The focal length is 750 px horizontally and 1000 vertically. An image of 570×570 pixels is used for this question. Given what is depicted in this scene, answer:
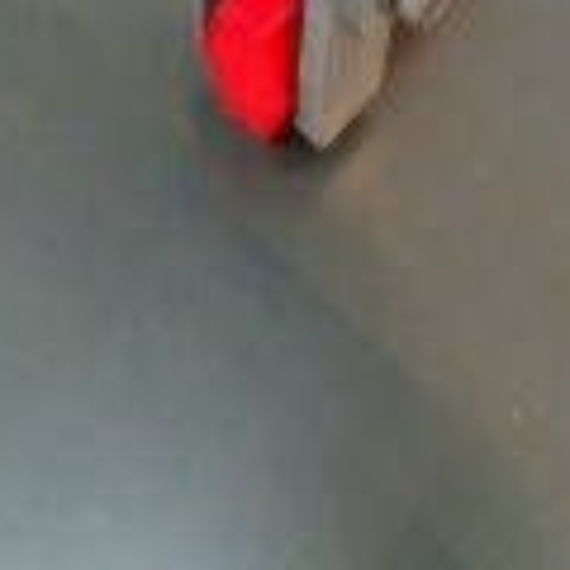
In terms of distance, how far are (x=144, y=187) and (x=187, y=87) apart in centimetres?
2.2

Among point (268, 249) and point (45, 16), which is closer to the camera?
point (268, 249)

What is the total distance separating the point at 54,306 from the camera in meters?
0.131

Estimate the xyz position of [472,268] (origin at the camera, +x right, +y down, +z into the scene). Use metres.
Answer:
(0.034, -0.002, 0.136)

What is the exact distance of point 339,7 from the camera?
0.408 feet

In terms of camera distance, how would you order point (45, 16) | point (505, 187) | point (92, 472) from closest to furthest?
point (92, 472), point (505, 187), point (45, 16)

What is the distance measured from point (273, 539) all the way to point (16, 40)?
10.2cm

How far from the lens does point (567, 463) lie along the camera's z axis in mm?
121

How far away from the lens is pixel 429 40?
0.532 feet

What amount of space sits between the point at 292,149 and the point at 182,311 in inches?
1.37

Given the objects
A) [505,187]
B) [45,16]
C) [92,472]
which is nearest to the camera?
[92,472]

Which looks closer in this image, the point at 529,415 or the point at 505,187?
the point at 529,415

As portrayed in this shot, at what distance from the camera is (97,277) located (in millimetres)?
134

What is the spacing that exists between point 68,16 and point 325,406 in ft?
0.302

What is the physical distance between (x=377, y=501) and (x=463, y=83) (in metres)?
0.072

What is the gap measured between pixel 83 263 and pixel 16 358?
1.8 centimetres

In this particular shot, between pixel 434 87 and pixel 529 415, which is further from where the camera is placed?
pixel 434 87

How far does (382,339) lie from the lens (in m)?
0.130

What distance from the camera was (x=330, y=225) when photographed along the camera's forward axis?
0.140 metres

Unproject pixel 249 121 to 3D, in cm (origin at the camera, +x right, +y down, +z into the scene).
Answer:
(-0.7, -2.4, 14.5)

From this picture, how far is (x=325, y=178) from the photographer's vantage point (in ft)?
0.475

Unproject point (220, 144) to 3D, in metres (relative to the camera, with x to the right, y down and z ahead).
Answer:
(-0.013, -0.021, 0.148)

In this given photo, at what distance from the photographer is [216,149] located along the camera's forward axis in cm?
14.8
